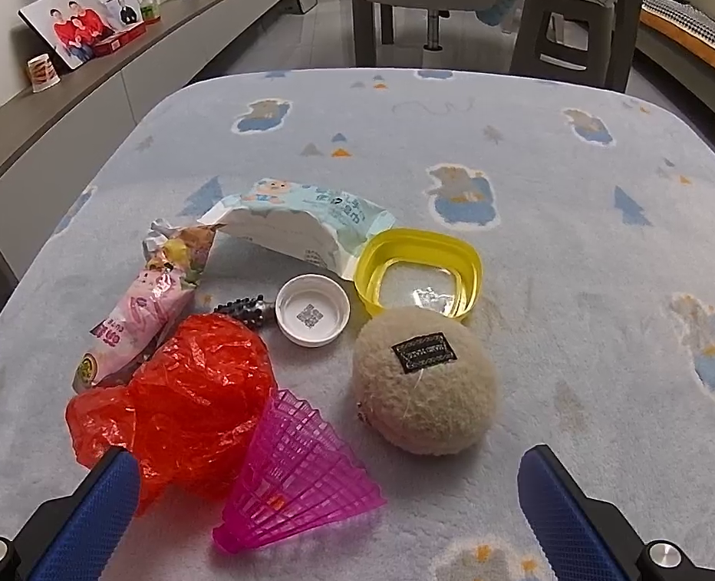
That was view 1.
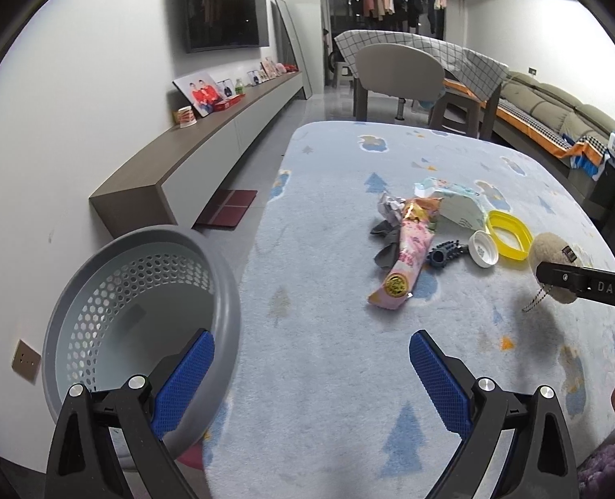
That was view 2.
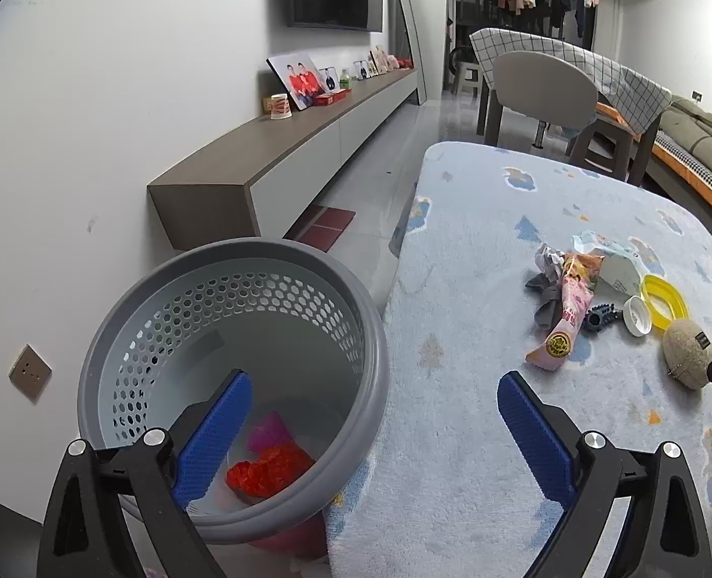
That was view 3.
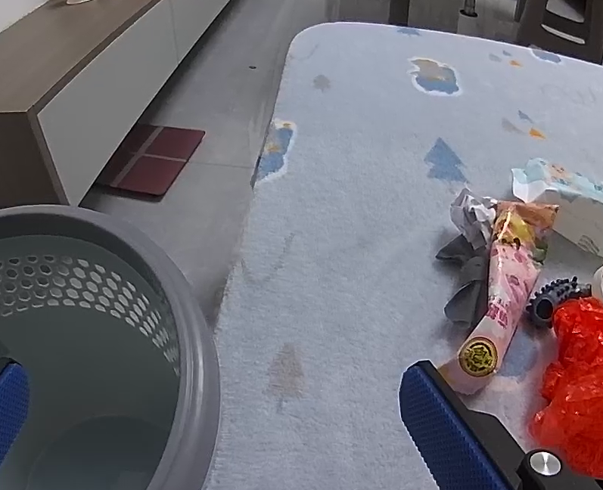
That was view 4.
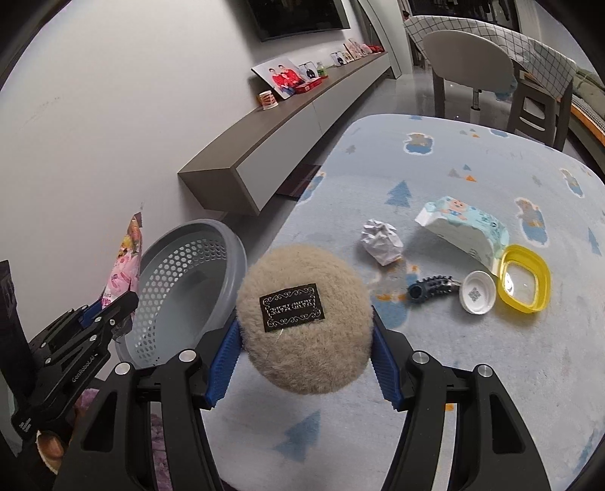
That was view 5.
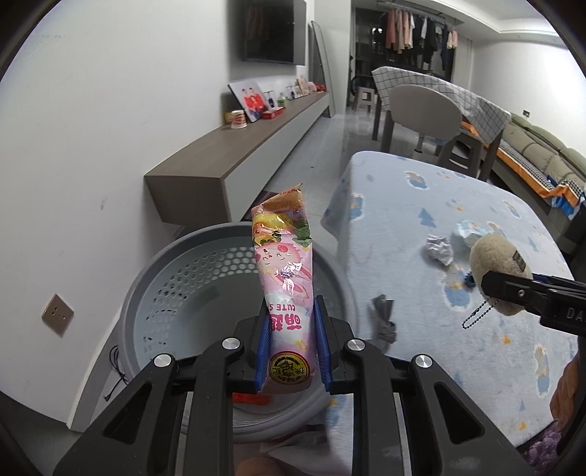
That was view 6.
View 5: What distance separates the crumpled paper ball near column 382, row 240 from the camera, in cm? Around 22.4 cm
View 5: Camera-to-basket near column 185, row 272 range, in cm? Around 42.1 cm
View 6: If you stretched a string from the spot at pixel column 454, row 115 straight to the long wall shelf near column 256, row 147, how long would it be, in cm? Around 87.7 cm
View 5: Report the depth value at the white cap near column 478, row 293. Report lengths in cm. Around 17.5 cm
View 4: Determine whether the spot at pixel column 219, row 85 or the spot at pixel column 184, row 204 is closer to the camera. The spot at pixel column 184, row 204
